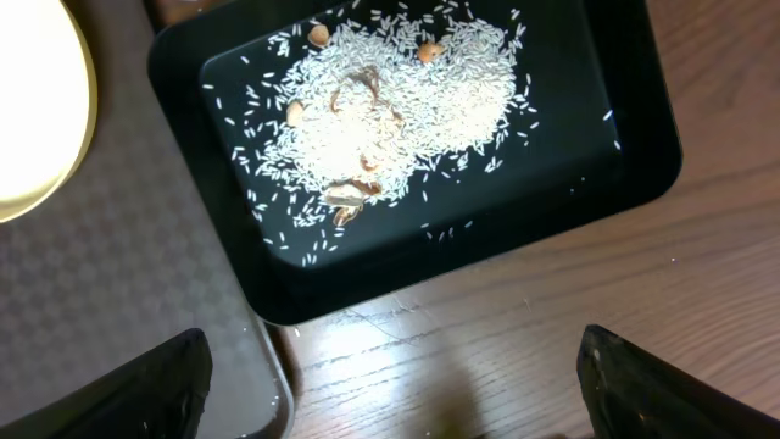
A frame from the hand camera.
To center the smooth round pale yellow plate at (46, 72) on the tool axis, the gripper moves 22 centimeters to the left and 5 centimeters up.
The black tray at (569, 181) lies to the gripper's right.
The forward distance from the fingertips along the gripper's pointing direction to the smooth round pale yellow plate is 20 centimeters.
